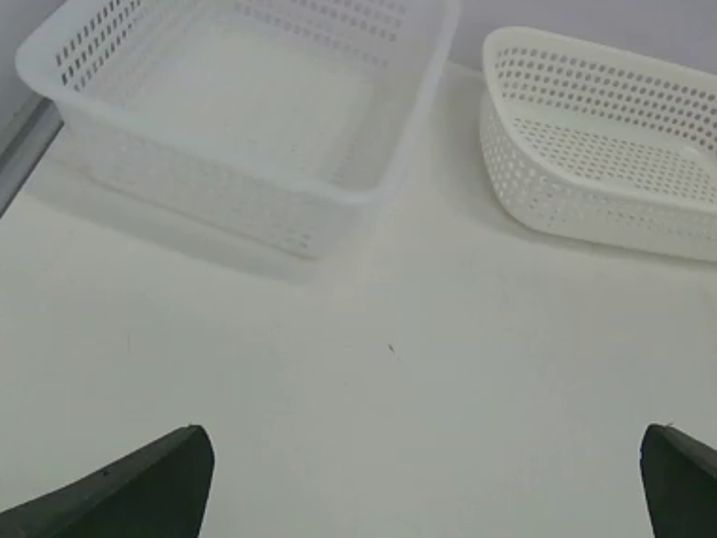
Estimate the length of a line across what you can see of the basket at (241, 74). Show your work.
Physical size ≈ 27.4 cm
Opposite edges: (67, 3), (413, 137)
Size in the image = √((413 − 67)² + (137 − 3)²) = 371 px
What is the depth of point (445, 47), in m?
0.635
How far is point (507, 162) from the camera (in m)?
0.648
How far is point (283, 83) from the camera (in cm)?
71.2
